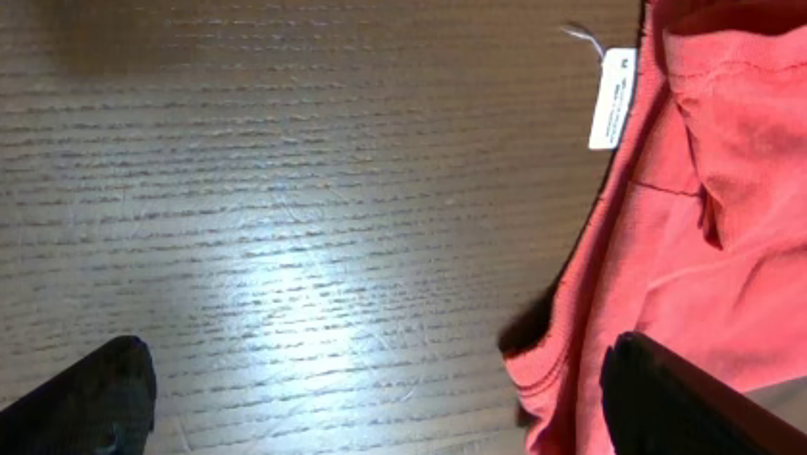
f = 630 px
Query: Gust hitting the small white tag located at [617, 83] on its centre-facing side: would it move left or right in the photo?
Result: Right.
Query: Suppose you stand behind the camera facing the same way. Which shoulder, left or right, is the small white tag located at [617, 83] farther from?
Result: Left.
